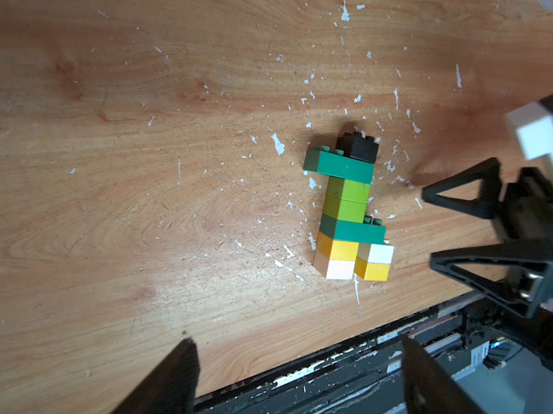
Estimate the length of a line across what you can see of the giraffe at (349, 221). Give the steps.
Physical size ≈ 14.5 cm
Edge pixels: (341, 136), (355, 274)
Size in the image = √((355 − 341)² + (274 − 136)²) = 139 px
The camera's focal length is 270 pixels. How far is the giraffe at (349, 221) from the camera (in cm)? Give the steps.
Distance = focal length × physical size ÷ size in the image = 270 × 14.5 ÷ 139 = 28.2 cm
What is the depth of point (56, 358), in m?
0.216
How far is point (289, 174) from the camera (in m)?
0.269
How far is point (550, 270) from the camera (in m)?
0.211
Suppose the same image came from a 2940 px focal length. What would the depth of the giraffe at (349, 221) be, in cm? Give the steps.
Distance = focal length × physical size ÷ size in the image = 2940 × 14.5 ÷ 139 = 306.7 cm
